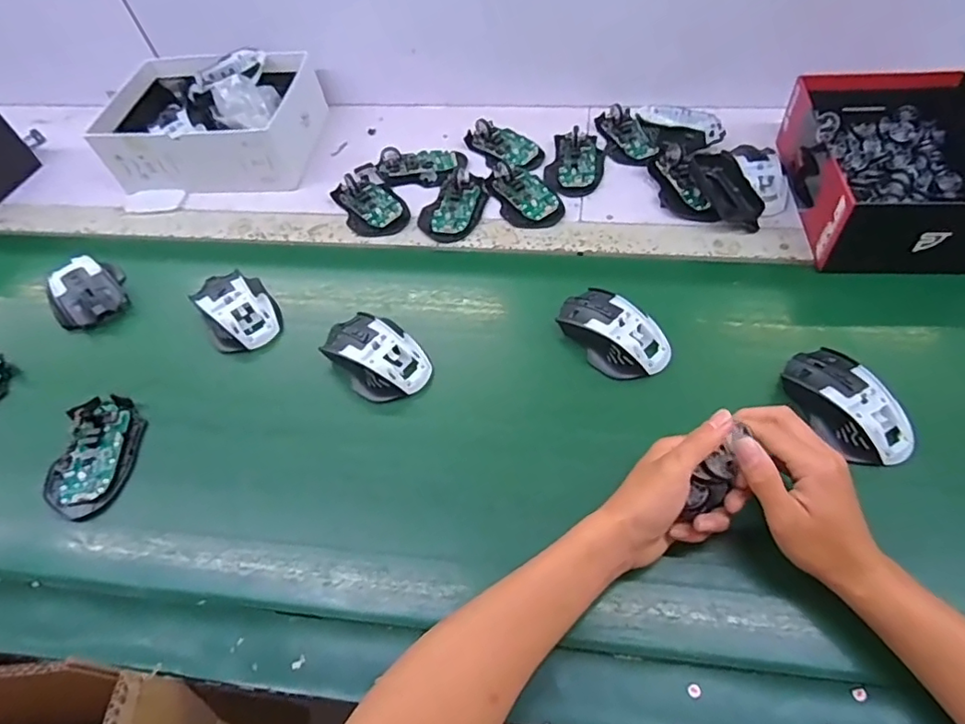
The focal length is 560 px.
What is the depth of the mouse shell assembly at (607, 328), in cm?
54.2
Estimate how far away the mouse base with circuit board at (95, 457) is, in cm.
51.3
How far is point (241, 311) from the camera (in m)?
0.58
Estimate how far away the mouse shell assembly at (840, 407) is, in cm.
48.2
